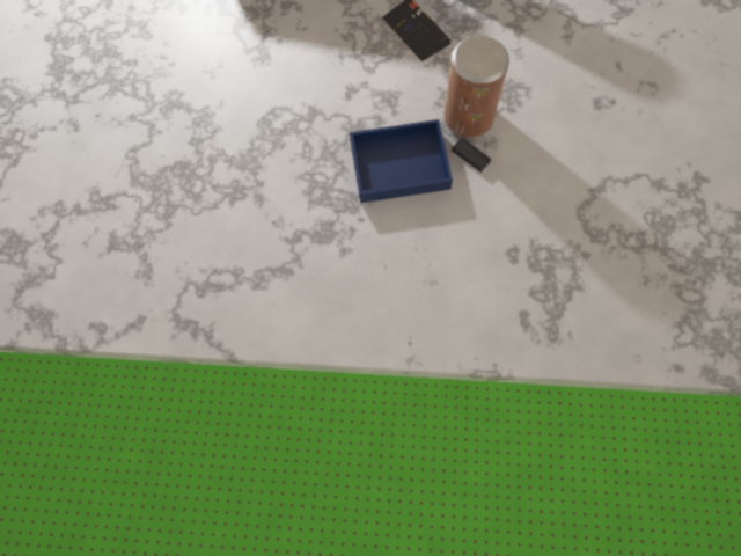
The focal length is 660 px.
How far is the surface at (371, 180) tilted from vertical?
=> 90 deg
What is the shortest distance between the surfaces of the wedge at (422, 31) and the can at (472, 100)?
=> 0.074 meters
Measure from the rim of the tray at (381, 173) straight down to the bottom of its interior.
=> 0.020 meters
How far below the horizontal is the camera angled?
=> 70 deg
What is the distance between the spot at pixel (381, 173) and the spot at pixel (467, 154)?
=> 0.111 meters
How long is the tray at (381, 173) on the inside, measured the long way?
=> 0.108 meters
